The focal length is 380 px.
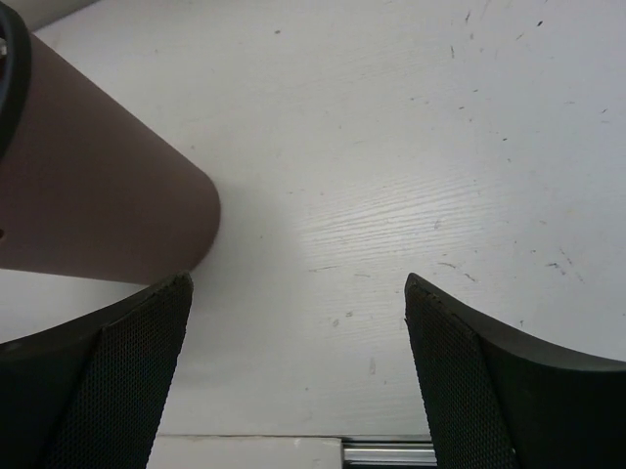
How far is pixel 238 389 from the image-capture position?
1.274ft

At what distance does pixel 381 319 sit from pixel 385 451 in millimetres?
112

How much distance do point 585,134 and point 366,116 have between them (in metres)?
0.205

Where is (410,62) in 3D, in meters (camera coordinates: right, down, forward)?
(0.106, -0.195, 0.415)

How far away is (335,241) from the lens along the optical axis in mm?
392

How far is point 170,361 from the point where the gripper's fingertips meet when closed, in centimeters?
5.3

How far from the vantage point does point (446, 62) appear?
40.0 cm

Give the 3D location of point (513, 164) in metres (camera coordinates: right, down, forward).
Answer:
(0.184, -0.070, 0.350)

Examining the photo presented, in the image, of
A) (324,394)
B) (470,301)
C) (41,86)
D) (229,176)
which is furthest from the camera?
(229,176)

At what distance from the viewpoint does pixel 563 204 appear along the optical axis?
0.326 meters

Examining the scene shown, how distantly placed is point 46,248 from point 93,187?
5.8cm

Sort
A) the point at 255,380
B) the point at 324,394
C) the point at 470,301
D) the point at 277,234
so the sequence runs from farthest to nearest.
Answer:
the point at 277,234
the point at 255,380
the point at 324,394
the point at 470,301

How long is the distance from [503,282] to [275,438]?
25.2 cm

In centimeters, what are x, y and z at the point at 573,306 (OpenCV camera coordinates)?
(21.0, 5.3, 30.5)

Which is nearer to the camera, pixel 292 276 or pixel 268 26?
pixel 292 276

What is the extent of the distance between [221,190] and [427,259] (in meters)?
0.253

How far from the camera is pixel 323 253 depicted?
1.290ft

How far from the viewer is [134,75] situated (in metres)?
0.577

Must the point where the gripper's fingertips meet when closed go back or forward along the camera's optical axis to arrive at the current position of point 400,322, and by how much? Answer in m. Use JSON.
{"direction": "forward", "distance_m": 0.200}

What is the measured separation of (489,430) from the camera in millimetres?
76

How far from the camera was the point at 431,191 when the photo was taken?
37.0 centimetres

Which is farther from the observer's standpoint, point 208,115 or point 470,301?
point 208,115

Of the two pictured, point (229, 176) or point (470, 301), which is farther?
point (229, 176)

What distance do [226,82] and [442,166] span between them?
307 millimetres

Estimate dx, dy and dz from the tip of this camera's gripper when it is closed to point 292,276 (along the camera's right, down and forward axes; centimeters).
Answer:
(-1.5, 2.0, 24.9)

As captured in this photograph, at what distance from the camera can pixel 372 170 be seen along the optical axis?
15.66 inches

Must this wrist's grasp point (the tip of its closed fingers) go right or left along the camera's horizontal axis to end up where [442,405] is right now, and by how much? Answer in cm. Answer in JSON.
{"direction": "right", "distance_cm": 4.1}
